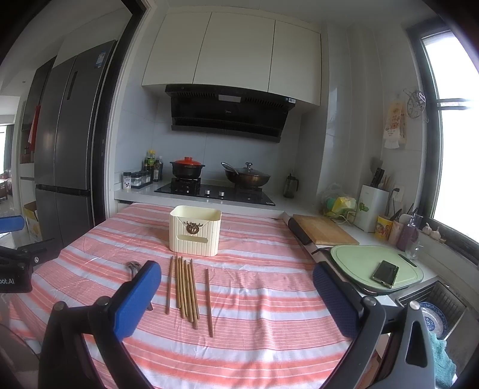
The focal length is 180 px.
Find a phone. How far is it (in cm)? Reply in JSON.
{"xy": [385, 274], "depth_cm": 37.7}
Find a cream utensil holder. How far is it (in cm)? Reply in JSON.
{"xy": [193, 226], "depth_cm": 53.9}
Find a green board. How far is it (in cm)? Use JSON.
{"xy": [358, 261], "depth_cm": 47.8}
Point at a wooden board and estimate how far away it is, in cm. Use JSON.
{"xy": [323, 231], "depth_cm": 70.3}
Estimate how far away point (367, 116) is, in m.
0.806
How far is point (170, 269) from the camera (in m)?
0.468
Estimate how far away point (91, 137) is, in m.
0.788
